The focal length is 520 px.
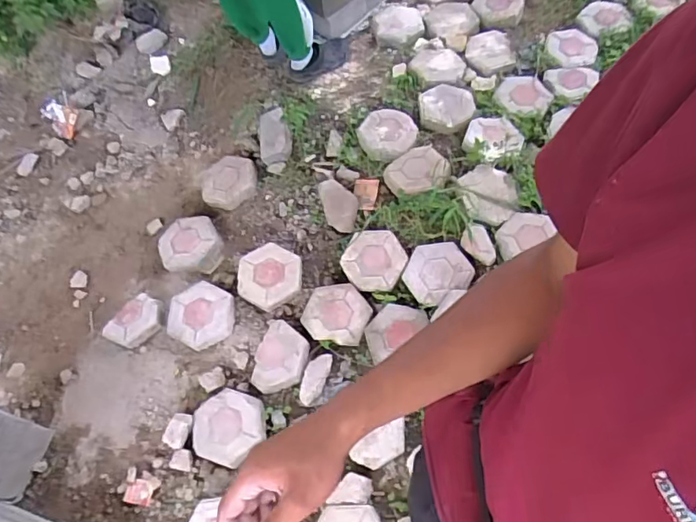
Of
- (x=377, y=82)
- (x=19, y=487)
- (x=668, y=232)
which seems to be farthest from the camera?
(x=377, y=82)

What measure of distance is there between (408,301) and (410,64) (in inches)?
39.88

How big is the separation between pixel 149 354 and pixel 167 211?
0.549 m

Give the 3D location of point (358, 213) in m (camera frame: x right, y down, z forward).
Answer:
(0.036, -0.161, 1.771)

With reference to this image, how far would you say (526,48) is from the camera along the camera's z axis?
7.211ft

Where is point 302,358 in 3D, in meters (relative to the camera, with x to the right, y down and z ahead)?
(-0.135, 0.294, 1.581)

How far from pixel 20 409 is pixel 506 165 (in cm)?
175.5

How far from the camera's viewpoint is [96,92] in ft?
7.106

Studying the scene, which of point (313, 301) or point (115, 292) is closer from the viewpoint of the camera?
point (313, 301)

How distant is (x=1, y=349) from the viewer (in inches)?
70.44

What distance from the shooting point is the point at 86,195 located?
201.6 centimetres

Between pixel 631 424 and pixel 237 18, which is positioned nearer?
pixel 631 424

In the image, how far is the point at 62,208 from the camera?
2003 mm

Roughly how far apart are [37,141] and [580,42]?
226.6cm

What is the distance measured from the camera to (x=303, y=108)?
1913 mm

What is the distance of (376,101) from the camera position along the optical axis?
6.552 ft

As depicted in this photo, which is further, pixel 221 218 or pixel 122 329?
pixel 221 218

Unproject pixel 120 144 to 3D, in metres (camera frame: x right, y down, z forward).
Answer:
(-0.893, -0.461, 2.115)

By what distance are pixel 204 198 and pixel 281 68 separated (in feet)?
1.987

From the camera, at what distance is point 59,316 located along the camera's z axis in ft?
5.997

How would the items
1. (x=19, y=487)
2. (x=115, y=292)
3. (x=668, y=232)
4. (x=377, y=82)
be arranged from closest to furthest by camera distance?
(x=668, y=232), (x=19, y=487), (x=115, y=292), (x=377, y=82)

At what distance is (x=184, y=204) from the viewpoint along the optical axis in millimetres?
1954

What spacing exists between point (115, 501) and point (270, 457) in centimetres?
133.4
